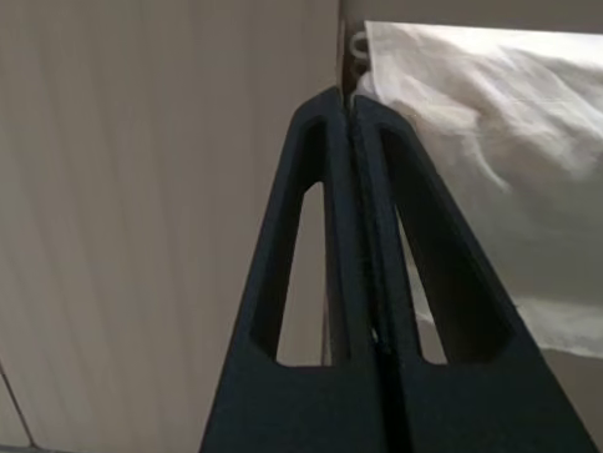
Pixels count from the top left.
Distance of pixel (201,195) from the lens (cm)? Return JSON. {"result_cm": 76.7}
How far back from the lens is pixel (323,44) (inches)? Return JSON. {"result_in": 24.7}
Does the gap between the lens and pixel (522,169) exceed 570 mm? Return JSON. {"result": true}
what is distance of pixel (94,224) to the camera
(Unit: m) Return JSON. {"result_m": 0.814}
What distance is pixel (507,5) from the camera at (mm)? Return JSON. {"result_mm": 596}
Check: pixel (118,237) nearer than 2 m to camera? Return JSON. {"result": true}
